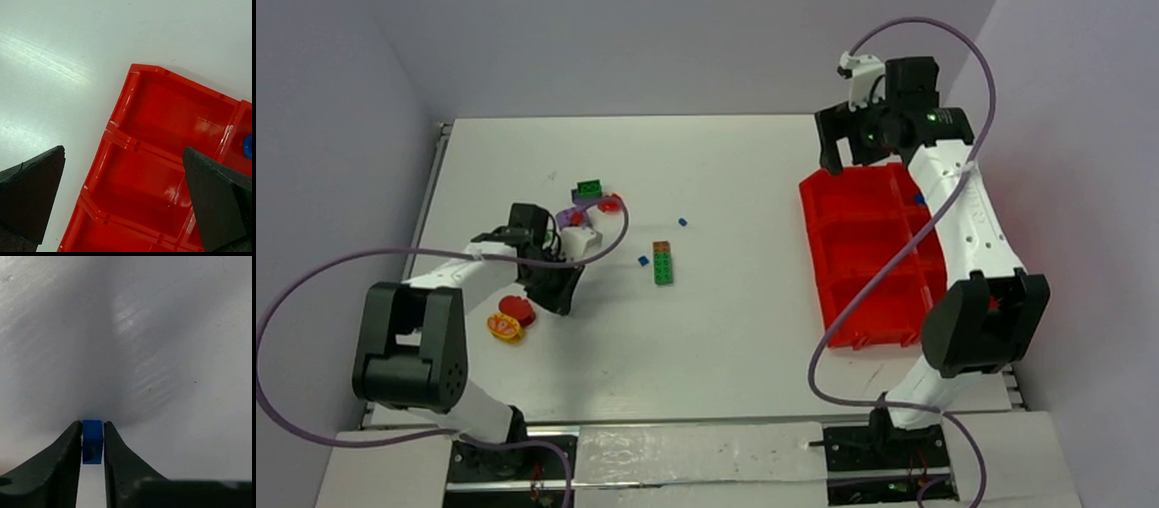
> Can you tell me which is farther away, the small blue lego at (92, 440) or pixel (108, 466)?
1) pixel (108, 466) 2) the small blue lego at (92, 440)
2
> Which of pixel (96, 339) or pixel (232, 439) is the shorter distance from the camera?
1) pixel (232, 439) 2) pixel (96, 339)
2
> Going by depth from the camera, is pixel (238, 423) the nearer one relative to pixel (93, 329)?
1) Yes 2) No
2
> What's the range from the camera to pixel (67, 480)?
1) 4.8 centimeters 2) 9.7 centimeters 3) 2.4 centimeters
2
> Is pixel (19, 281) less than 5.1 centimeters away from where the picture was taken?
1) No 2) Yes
1
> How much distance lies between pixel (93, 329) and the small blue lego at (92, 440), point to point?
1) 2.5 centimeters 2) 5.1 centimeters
2
